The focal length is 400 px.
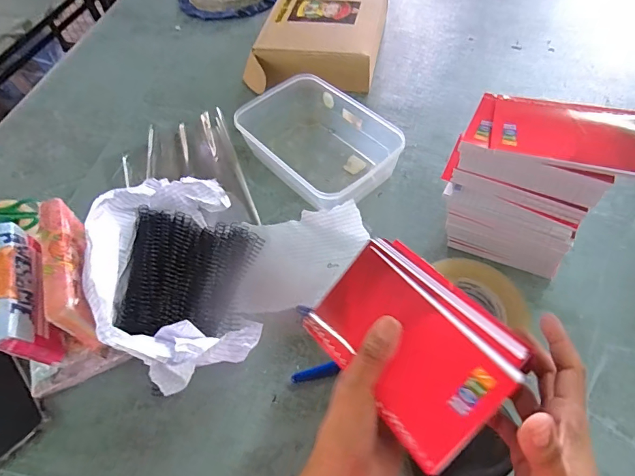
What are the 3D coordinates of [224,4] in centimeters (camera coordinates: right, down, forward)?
(-21.9, -55.3, 93.9)

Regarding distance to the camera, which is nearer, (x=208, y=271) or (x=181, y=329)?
(x=181, y=329)

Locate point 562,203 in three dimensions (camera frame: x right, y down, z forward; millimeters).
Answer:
(238, -34, 372)

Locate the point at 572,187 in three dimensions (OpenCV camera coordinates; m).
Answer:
(0.232, -0.046, 0.347)

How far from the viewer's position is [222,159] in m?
0.650

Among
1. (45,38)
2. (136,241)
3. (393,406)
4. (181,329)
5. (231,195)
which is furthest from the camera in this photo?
(45,38)

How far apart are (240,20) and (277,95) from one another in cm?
38.8

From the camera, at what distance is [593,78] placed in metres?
0.673

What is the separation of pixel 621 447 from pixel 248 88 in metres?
0.748

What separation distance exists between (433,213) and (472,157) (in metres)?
0.181

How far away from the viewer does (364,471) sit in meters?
0.259

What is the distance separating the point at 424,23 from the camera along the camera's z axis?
0.831m

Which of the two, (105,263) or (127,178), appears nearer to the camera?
(105,263)

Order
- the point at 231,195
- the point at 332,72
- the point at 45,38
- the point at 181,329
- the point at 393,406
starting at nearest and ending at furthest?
the point at 393,406 → the point at 181,329 → the point at 231,195 → the point at 332,72 → the point at 45,38

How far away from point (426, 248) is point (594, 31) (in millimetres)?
640

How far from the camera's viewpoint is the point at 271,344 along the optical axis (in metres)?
0.472

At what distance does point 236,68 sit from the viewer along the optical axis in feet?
2.561

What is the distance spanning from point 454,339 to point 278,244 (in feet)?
1.083

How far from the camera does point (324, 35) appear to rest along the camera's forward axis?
68.1 cm

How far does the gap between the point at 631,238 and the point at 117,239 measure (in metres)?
0.643

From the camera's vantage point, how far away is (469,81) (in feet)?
2.335

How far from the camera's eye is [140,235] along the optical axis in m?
0.503

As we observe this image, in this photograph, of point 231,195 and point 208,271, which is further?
point 231,195
